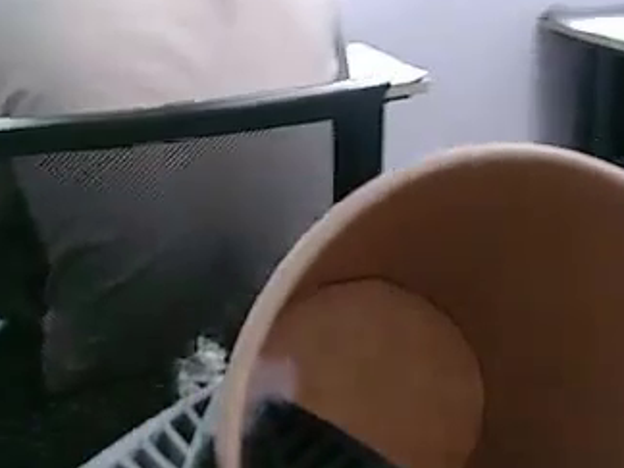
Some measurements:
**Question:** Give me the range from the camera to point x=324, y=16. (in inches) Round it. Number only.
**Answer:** 35

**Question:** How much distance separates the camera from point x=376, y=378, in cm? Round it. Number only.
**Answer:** 19

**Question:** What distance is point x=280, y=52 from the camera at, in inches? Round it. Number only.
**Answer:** 34

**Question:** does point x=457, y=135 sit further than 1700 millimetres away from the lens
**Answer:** yep

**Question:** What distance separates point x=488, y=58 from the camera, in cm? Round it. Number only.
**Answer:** 222

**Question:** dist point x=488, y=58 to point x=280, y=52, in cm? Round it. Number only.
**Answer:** 148

